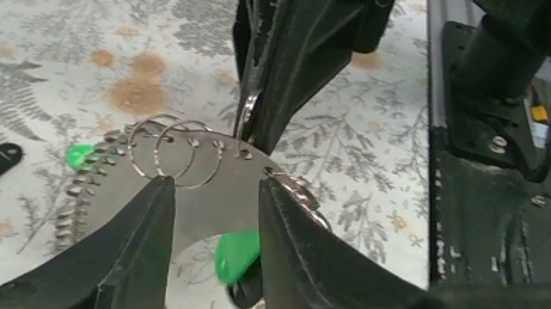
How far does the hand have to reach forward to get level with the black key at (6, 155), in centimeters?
13.7 centimeters
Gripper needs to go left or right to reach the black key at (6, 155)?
left
